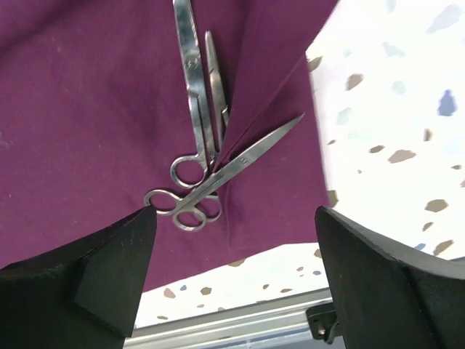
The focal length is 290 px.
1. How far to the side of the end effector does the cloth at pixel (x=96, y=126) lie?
89 mm left
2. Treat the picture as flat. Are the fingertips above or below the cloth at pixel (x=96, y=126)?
below
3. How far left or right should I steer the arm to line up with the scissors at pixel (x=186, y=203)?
39 mm left
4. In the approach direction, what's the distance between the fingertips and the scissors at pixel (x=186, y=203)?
45 mm
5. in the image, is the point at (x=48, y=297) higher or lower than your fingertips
lower
